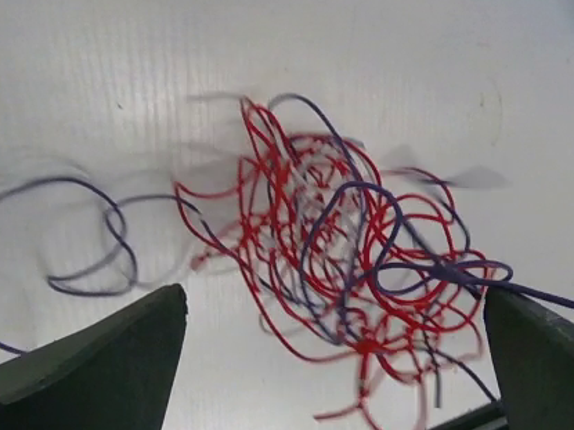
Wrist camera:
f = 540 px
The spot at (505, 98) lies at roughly 34.7 cm from the camera.
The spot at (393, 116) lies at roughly 31.0 cm from the camera.
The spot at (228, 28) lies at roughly 25.8 cm from the camera.
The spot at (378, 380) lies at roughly 35.0 cm from the camera.
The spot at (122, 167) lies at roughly 25.0 cm from the camera.
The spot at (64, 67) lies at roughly 23.1 cm from the camera.
